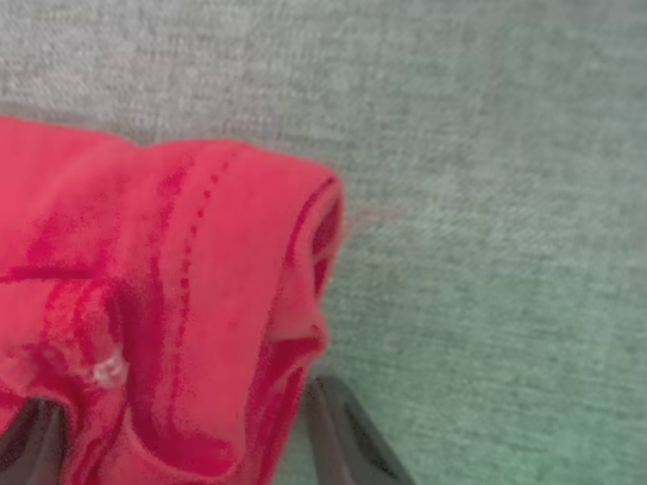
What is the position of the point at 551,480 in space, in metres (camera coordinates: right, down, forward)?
(0.033, 0.035, 0.094)

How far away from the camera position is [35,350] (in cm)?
7.7

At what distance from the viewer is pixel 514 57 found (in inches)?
3.85

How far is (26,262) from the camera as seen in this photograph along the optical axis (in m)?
0.083

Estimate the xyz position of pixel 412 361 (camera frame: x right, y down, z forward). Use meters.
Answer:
(0.013, 0.018, 0.094)

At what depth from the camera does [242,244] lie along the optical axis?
0.078 meters

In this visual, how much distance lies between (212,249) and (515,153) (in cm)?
4.7

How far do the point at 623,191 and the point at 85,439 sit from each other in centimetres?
8.6

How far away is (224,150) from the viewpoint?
81 millimetres

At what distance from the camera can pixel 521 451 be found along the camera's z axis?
0.094m

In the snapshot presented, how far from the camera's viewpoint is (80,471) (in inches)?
3.29

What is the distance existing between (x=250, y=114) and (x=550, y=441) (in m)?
0.067

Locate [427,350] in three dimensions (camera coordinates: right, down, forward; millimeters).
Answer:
(15, 17, 94)

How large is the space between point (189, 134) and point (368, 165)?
29 mm

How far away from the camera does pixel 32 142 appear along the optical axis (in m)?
0.086

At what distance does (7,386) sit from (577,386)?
0.284 feet

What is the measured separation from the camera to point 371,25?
0.322 ft
